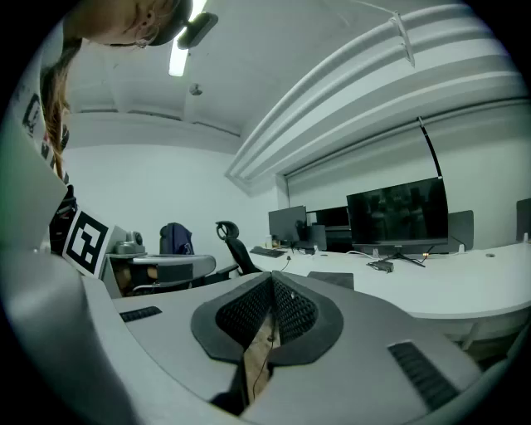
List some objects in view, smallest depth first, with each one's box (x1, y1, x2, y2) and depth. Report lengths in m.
black office chair: [216, 221, 261, 276]; 0.987 m
black keyboard: [251, 247, 285, 258]; 1.280 m
black computer monitor: [269, 206, 307, 242]; 1.285 m

